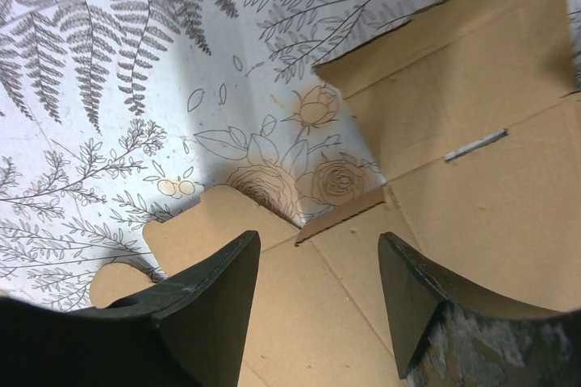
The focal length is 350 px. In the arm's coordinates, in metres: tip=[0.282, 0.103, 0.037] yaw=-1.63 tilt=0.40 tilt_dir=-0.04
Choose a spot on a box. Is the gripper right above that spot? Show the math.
Box: at (529, 214)
Going straight down, the gripper lands at: (319, 200)
Offset right in the image ~ 0.113 m
Offset up in the image ~ -0.009 m
Image right, in the arm's axes = (cos(yaw), sin(yaw)) = (cos(-1.63), sin(-1.63)) = (-0.059, -0.998)
Image up, in the arm's axes = (-sin(yaw), cos(yaw)) = (0.998, -0.059)
Move = offset right * image right + offset up * image up = 0.113 * (-0.059, -0.998) + (-0.009) * (0.998, -0.059) = (-0.016, -0.112) m
New position = tip + move = (0.282, 0.103) + (-0.016, -0.112) = (0.266, -0.009) m
Length of the move = sqrt((-0.016)**2 + (-0.112)**2) = 0.113 m
Lined up (within 0.02 m)? 0.113 >= 0.02, so no
